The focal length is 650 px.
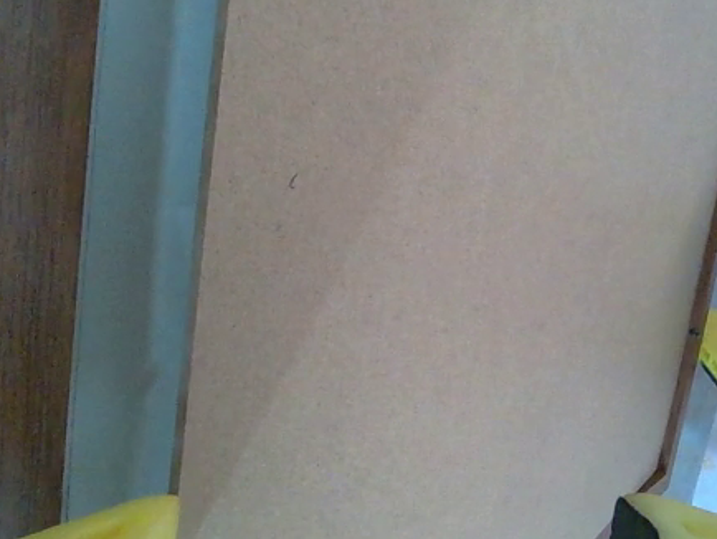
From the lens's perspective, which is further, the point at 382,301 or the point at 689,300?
the point at 689,300

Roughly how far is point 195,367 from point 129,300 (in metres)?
0.02

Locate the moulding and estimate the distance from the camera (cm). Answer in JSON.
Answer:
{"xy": [9, 222], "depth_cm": 10.1}

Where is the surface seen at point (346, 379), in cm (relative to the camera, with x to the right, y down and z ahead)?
(-0.3, 2.6, 15.5)

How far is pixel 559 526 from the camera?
12.22 inches

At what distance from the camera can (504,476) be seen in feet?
0.79

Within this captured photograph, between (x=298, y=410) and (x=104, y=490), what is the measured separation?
1.63 inches

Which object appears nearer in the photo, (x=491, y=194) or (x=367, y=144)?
(x=367, y=144)

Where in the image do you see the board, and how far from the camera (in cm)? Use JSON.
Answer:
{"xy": [463, 305], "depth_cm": 19.1}

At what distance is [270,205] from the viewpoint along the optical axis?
0.13m

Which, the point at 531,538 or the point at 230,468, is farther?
the point at 531,538

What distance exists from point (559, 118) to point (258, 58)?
0.423 feet

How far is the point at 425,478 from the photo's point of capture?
19.4 cm

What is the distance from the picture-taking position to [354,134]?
5.53 inches

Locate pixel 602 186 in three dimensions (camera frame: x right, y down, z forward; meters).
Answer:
(0.099, -0.034, 0.258)

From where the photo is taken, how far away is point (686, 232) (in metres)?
0.38

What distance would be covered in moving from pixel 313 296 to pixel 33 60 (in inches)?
2.63

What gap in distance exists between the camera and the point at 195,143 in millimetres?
122

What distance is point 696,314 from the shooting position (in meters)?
0.42
